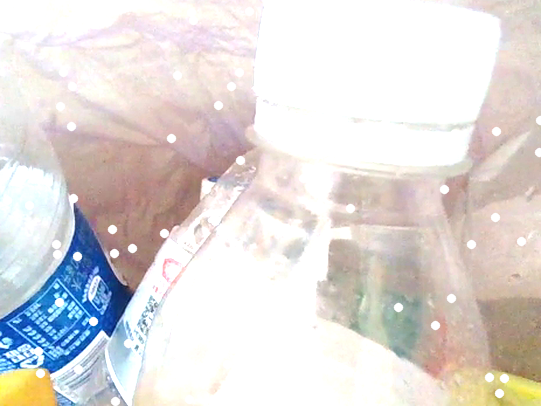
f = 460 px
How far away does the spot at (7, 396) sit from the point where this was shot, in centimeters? 7.4 centimetres
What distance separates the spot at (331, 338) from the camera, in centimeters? 7.4 centimetres
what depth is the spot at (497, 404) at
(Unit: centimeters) 7.9 centimetres
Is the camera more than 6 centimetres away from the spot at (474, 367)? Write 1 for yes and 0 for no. 1
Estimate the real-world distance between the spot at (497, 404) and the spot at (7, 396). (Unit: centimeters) 8.4 centimetres
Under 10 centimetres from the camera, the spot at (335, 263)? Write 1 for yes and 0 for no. 1
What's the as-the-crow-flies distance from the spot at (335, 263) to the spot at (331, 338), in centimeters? 1.3 centimetres
